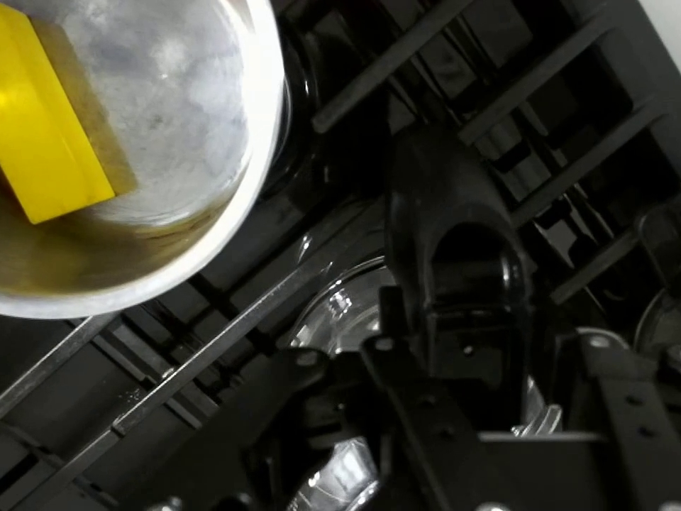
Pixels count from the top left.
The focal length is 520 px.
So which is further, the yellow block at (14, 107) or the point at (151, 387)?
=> The point at (151, 387).
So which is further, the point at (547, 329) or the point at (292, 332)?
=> The point at (292, 332).
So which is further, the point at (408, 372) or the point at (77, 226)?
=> The point at (77, 226).
